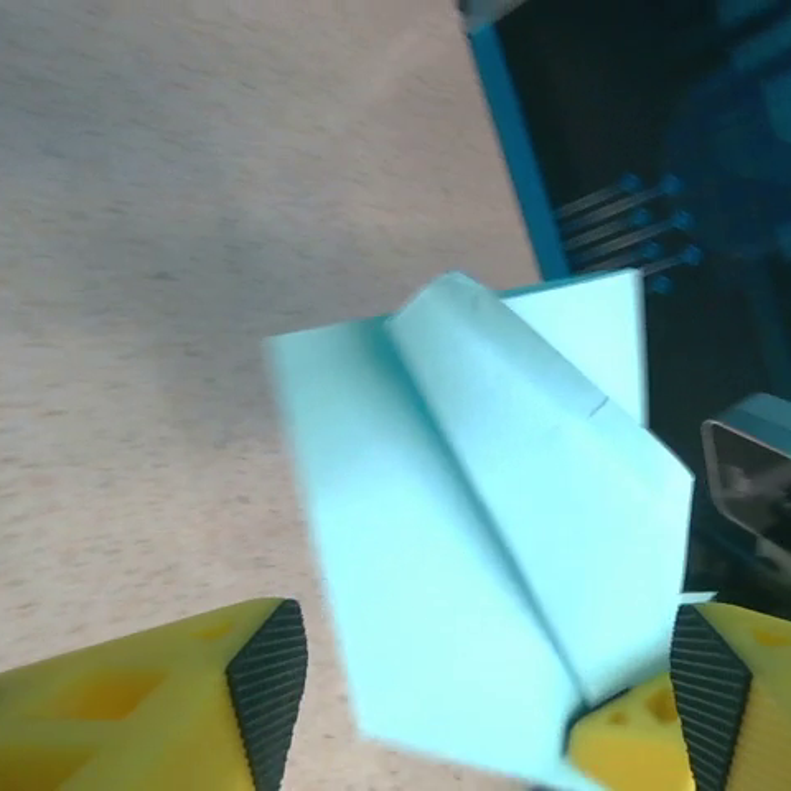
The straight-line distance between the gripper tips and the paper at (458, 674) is 8.4 cm.
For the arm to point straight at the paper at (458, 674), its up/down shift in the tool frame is 6.8 cm down.
